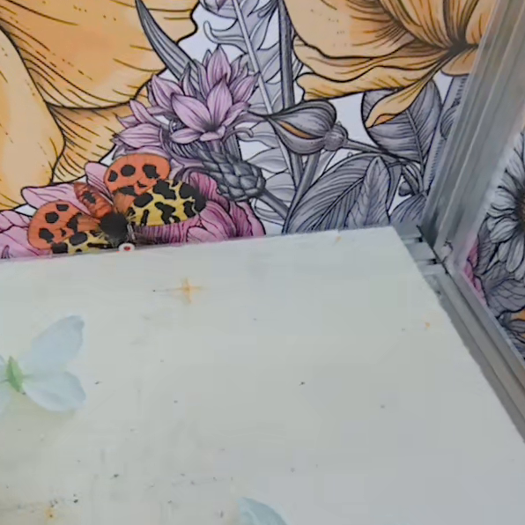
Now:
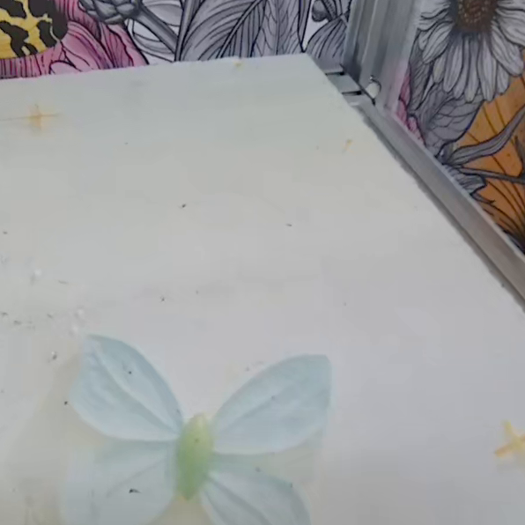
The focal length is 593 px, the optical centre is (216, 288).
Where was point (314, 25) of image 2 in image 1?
[400, 198]
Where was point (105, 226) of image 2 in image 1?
[246, 399]
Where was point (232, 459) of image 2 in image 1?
out of view
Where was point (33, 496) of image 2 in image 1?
out of view
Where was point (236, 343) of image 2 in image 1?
[346, 511]
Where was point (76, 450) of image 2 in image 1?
out of view
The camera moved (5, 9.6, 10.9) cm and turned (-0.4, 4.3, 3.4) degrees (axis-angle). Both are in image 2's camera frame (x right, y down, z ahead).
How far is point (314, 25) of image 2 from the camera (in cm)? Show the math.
In image 1: (400, 198)
Lens distortion: small, but non-square pixels can throw off triangulation
Depth ≈ 44.6 cm
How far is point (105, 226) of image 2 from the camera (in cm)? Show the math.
In image 1: (246, 399)
Lens distortion: small, but non-square pixels can throw off triangulation
Depth ≈ 29.5 cm
